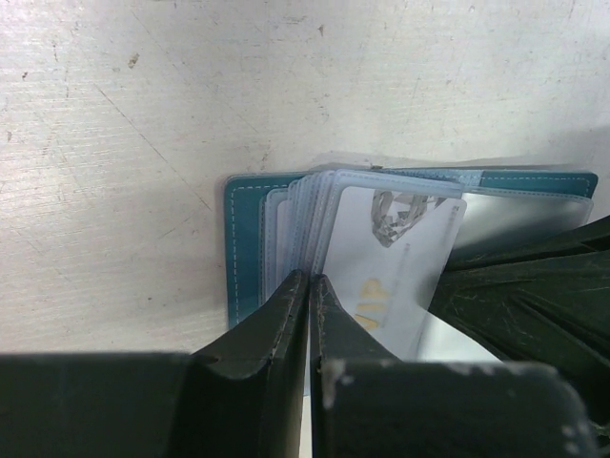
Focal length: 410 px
- depth of the small blue stitched card holder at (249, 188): 5.4 inches
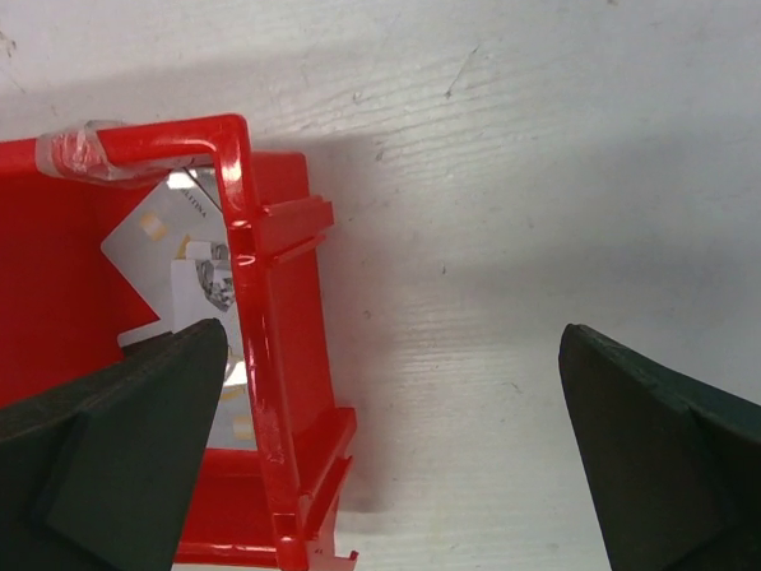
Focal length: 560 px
- depth of the red tray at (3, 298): 7.9 inches
